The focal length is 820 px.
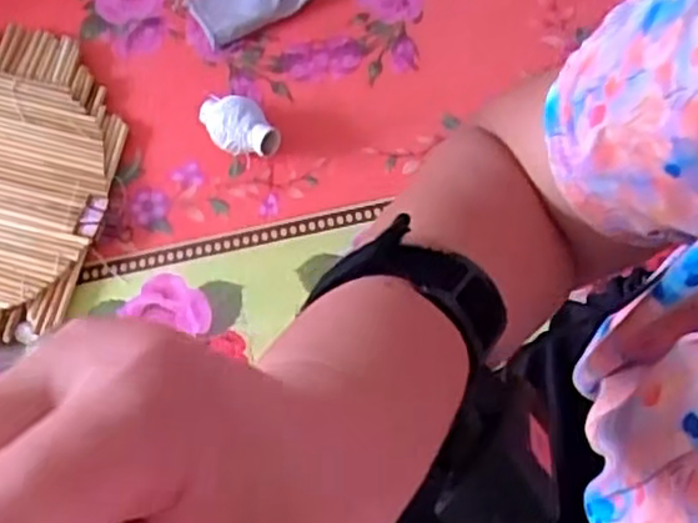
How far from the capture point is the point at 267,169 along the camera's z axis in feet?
2.938

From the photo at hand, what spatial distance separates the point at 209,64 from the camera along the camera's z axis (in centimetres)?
94.4

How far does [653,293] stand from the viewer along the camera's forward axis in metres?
0.329

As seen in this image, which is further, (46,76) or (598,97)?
(46,76)

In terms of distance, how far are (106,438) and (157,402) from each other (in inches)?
0.45

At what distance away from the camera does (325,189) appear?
0.895m

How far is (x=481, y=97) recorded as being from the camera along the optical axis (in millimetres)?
975

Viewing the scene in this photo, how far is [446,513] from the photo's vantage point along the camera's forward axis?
0.874 feet

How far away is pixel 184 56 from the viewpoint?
0.954 metres

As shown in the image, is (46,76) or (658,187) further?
(46,76)

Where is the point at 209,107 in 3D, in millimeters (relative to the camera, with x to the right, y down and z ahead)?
(-154, -166, 879)

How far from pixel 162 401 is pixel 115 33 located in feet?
2.953

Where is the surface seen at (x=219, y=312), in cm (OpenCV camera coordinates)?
(-13.3, 5.2, 81.7)

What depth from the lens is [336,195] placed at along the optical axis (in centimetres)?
89.4

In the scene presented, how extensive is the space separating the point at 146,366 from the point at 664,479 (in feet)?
0.772

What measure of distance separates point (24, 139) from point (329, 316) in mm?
730

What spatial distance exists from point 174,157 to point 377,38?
0.290 m

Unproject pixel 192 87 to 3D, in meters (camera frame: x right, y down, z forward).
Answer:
(-0.180, -0.197, 0.920)

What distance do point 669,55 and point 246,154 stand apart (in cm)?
64.6

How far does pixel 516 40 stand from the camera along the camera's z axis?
1004mm
